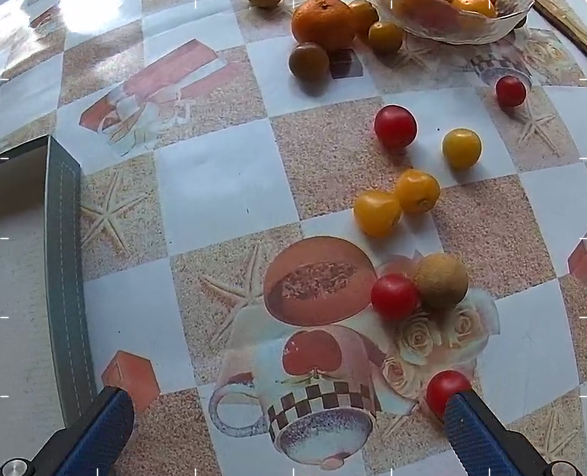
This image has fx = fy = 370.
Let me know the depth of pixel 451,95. around 20.6 centimeters
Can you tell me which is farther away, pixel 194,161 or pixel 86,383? pixel 194,161
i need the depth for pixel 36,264 around 17.4 centimeters
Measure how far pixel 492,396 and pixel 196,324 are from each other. around 15.0 centimeters
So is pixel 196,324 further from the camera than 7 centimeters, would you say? yes
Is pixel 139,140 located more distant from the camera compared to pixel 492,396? yes
